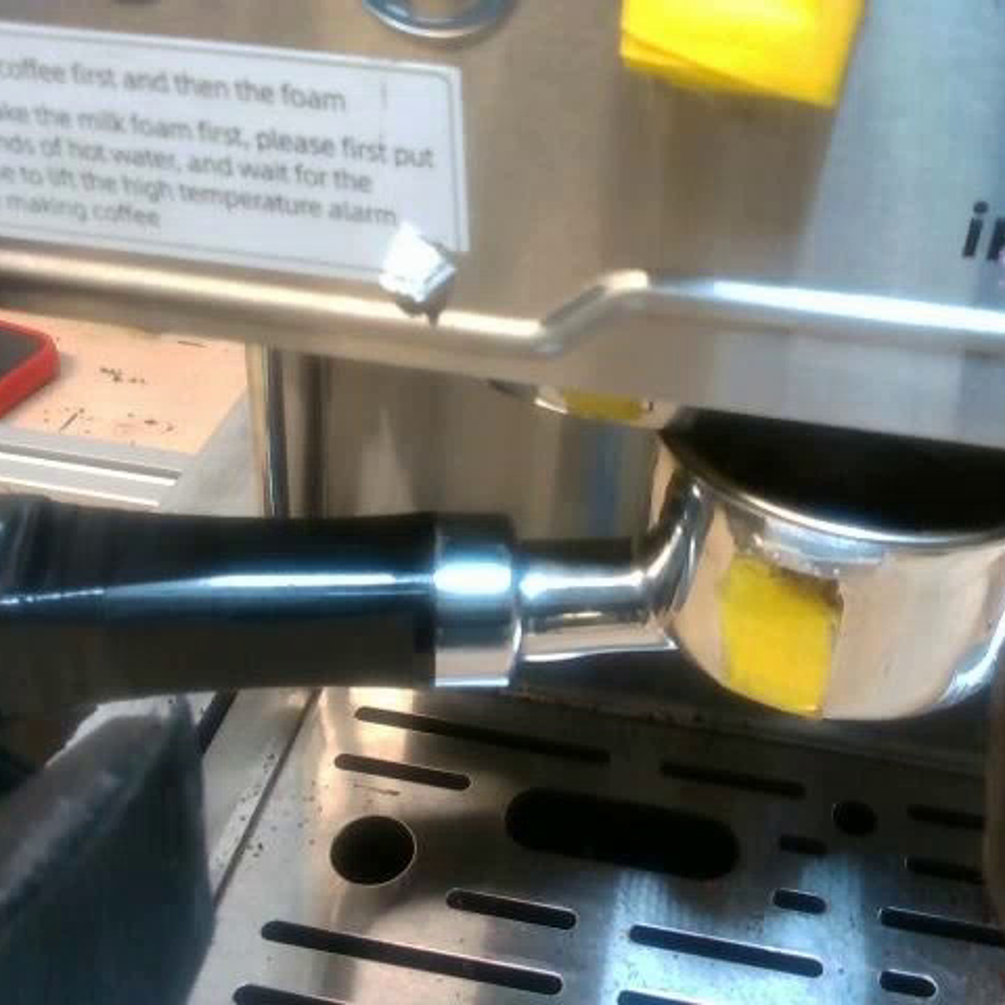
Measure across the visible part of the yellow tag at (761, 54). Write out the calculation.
Real size ~ 2.2 cm
Edge pixels: (620, 54), (849, 54)
Apparent size = 849 - 620 = 229 px
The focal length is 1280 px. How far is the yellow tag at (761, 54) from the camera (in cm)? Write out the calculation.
Depth = focal length * real size / apparent size = 1280 * 2.2 / 229 = 12.3 cm
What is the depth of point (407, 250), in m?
0.146
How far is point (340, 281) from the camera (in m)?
0.151
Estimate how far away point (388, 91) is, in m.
0.135
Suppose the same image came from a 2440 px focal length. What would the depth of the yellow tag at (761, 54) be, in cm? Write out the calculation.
Depth = focal length * real size / apparent size = 2440 * 2.2 / 229 = 23.4 cm
